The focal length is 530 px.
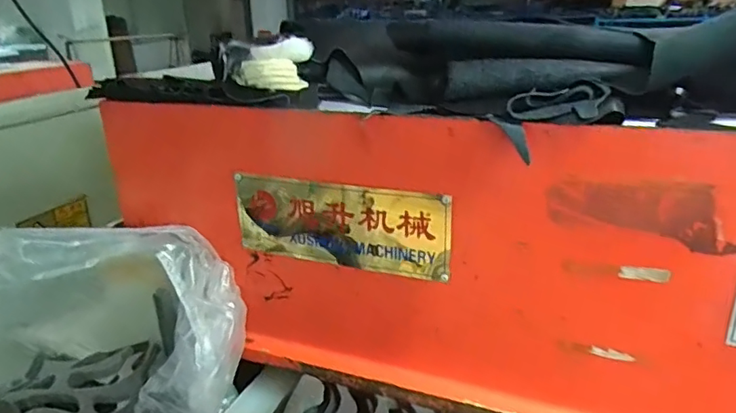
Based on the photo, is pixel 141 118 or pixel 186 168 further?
pixel 186 168

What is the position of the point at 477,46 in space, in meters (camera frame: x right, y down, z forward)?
(0.129, -0.188, 0.627)

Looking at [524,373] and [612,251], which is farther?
[524,373]

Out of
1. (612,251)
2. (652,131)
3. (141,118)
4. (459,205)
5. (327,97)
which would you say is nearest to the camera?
(652,131)

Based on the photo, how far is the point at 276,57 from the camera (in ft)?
2.11

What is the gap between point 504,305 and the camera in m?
0.59

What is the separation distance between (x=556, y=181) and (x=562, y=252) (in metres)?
0.07

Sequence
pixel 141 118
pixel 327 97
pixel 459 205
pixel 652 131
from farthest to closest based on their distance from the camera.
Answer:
pixel 141 118 → pixel 327 97 → pixel 459 205 → pixel 652 131

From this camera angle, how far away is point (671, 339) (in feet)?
1.71

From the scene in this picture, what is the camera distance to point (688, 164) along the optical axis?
0.46 m

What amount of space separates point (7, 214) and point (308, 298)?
0.77m

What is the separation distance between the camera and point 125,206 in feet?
2.62

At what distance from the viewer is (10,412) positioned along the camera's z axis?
60.3cm

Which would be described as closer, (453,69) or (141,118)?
(453,69)

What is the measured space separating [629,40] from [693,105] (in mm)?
99

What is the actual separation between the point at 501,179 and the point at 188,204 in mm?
548

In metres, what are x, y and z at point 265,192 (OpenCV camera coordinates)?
(-0.125, -0.017, 0.652)

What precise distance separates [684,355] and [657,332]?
0.03 meters

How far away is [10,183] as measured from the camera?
3.337 ft

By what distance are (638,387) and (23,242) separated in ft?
2.24

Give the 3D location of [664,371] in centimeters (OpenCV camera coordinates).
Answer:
(29.8, 16.6, 53.6)

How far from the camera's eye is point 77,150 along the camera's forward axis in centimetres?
109.9

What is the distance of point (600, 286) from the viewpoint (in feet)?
1.75
